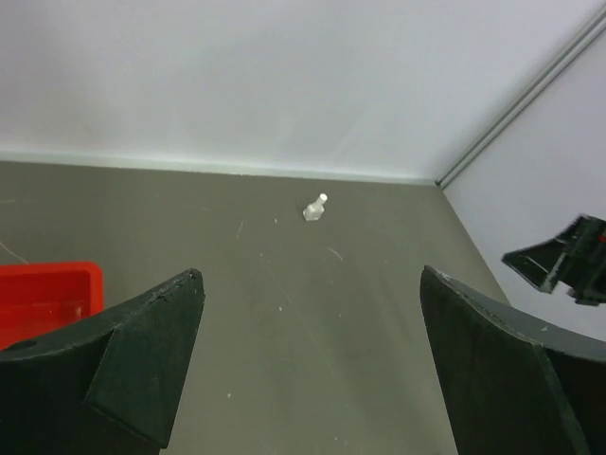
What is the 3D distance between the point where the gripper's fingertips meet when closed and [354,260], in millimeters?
622

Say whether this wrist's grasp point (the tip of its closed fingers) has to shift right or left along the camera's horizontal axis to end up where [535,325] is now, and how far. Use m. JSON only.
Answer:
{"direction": "right", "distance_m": 0.055}

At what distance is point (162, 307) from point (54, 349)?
4.0 centimetres

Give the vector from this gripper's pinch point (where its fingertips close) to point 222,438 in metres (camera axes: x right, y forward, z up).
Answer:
(-0.113, 0.331, -0.256)

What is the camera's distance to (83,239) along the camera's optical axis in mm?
562

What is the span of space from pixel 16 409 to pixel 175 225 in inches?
24.10

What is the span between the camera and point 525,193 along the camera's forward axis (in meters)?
0.878

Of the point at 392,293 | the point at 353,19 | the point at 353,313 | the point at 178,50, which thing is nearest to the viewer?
the point at 178,50

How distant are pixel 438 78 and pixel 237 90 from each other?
0.417 m

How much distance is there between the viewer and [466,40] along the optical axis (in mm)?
700

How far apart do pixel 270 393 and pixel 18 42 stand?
0.589m

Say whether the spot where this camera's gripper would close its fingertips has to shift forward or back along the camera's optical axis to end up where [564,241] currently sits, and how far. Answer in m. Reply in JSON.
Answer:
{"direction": "forward", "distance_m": 0.269}

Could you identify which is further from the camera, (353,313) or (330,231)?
(330,231)

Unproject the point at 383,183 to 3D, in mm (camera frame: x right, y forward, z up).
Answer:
(195, 961, 116)

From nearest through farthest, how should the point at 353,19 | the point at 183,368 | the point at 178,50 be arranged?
the point at 183,368
the point at 178,50
the point at 353,19

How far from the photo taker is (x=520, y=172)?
891 millimetres

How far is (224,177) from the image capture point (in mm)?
753

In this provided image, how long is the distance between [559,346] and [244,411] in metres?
0.511

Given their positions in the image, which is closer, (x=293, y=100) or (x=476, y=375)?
(x=476, y=375)

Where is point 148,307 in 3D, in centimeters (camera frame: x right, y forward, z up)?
(-4.4, 10.2, -2.2)

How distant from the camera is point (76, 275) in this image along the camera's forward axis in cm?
45.9

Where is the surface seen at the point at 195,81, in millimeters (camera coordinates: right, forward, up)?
(-185, 605, 242)

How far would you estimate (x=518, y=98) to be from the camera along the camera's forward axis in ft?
2.878

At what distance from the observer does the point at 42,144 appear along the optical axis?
0.613m

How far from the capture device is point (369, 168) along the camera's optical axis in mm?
945

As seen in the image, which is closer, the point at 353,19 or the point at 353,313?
the point at 353,19

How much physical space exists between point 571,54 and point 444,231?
46.5 cm
